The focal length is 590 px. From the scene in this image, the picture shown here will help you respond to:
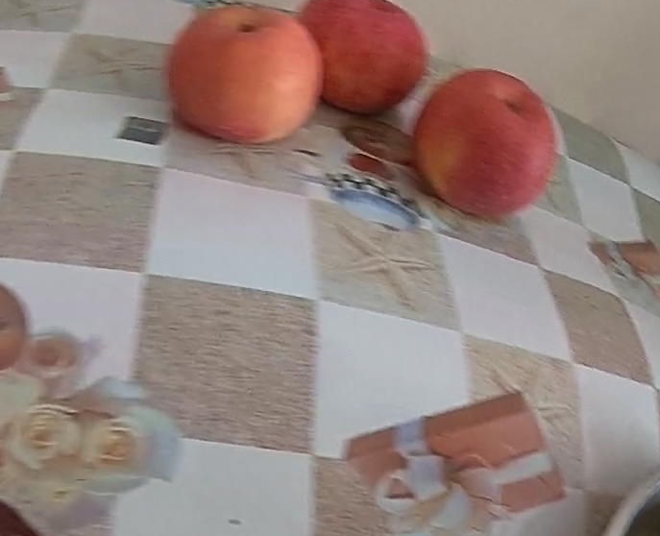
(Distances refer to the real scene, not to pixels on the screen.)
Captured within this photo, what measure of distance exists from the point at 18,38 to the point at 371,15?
0.195m

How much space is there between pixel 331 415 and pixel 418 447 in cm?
3.6

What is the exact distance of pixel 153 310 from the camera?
0.205 m

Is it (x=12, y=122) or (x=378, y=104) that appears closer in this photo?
(x=12, y=122)

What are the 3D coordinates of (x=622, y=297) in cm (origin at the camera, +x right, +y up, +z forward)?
(17.7, -0.6, 32.9)

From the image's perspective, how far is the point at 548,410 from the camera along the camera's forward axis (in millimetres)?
245

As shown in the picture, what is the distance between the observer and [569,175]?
15.43 inches

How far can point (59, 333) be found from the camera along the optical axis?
18.9 centimetres

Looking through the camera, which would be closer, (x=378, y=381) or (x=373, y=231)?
(x=378, y=381)

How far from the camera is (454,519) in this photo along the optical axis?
0.668 feet

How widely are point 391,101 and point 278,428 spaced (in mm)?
204

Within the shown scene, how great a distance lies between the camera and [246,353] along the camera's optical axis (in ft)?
0.684

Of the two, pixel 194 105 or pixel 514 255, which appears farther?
pixel 514 255

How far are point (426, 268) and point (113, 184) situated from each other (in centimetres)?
14.0

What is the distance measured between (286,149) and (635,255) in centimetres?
25.3

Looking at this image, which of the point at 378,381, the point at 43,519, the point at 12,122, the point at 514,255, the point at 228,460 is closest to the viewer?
the point at 43,519

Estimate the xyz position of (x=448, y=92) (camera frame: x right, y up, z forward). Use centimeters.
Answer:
(6.2, 9.1, 29.0)

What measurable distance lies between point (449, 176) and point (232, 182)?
0.108 m

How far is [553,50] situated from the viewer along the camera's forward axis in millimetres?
413

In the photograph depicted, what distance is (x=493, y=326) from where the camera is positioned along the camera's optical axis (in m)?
0.261

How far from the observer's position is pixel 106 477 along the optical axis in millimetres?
167

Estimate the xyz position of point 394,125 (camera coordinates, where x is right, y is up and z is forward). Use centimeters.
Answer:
(4.1, 8.6, 34.8)

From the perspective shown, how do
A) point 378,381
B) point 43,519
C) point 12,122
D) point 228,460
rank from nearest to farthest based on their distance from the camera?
1. point 43,519
2. point 228,460
3. point 378,381
4. point 12,122
